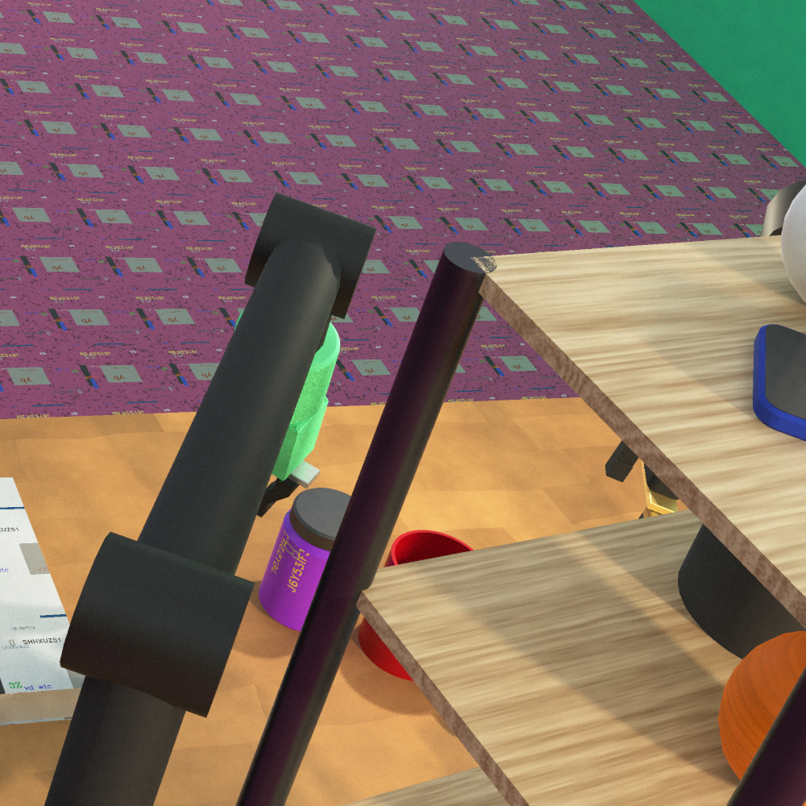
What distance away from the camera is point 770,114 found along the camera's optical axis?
5.190 metres

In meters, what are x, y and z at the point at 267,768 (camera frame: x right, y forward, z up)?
(-0.061, 0.867, -0.165)

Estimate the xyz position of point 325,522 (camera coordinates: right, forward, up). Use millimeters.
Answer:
(-61, 1503, -94)

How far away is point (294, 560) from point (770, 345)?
2.698 ft

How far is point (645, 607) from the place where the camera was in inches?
33.97

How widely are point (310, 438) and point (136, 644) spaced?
541 millimetres

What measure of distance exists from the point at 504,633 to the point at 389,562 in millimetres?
702

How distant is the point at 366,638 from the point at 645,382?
0.882 m

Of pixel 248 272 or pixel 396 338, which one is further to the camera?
pixel 396 338

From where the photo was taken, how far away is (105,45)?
4374mm

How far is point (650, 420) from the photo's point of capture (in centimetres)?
67.4

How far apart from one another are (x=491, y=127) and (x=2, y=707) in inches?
136.07

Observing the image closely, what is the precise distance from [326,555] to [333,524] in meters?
0.025

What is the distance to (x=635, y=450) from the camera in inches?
26.36

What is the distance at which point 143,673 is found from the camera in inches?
33.51

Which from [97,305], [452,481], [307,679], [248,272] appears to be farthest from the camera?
[97,305]

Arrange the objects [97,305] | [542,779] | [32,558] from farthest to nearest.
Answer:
[97,305]
[32,558]
[542,779]

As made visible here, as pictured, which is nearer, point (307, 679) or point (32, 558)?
point (307, 679)

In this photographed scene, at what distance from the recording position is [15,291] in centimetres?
344.8

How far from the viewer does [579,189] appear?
4528 mm

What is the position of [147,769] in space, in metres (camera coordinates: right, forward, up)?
(-0.118, 0.888, -0.169)

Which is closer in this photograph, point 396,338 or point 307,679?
point 307,679

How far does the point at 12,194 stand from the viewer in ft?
12.192
